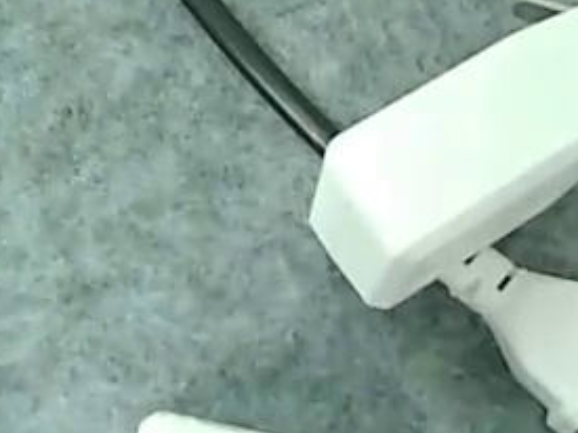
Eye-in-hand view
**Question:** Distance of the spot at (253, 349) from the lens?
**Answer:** 0.159 m

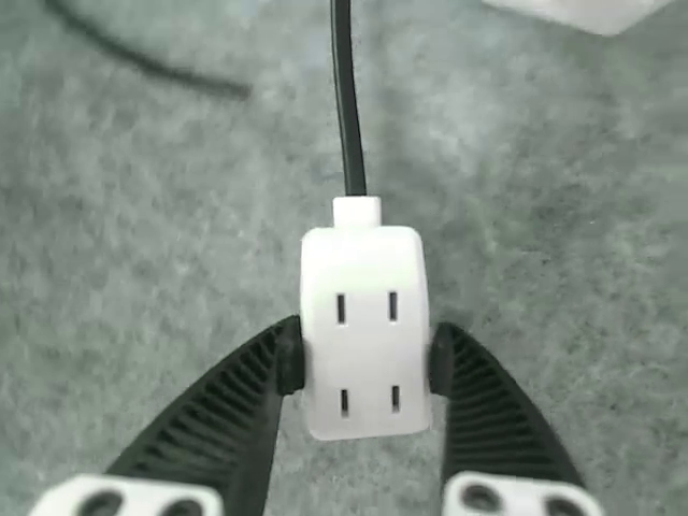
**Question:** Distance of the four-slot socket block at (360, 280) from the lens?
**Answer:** 0.119 m

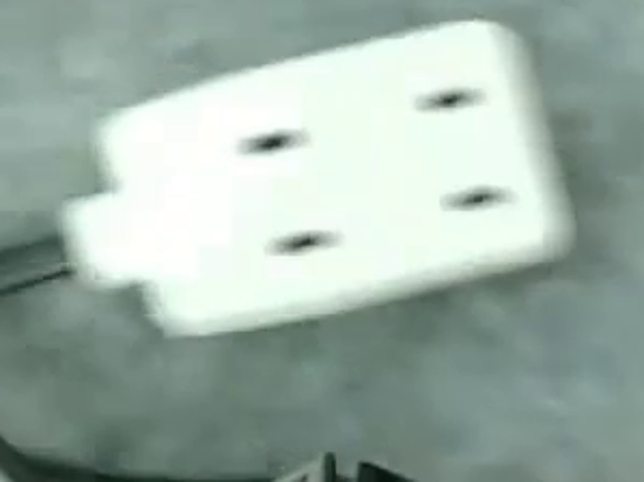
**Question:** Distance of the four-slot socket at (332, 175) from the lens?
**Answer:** 0.116 m

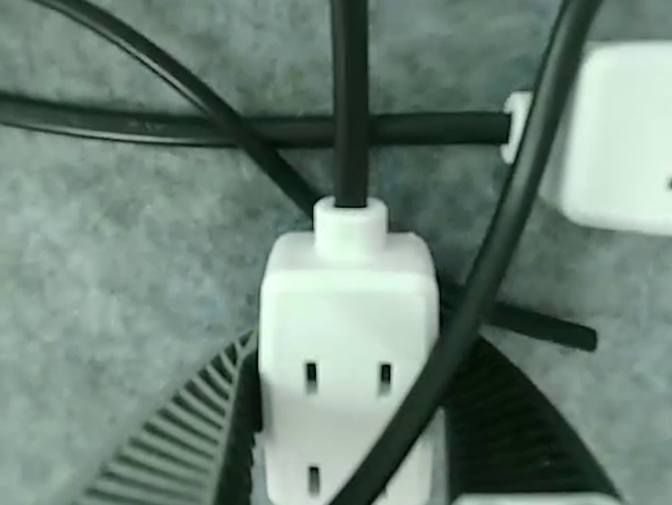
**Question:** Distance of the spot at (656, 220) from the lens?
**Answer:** 0.097 m

